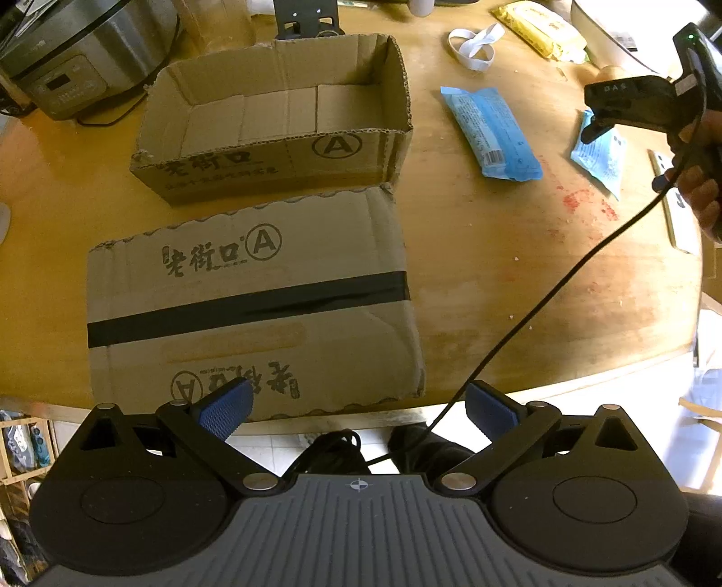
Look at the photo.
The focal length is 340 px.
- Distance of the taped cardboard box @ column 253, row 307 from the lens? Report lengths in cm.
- 19.0 centimeters
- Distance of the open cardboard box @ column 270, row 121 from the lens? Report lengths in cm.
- 29.6 centimeters
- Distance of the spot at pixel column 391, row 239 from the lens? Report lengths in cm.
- 19.7 centimeters
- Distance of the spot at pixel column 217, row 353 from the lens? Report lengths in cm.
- 18.6 centimeters
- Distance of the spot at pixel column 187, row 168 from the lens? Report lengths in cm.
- 22.6 centimeters
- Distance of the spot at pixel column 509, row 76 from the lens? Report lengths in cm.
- 32.3 centimeters
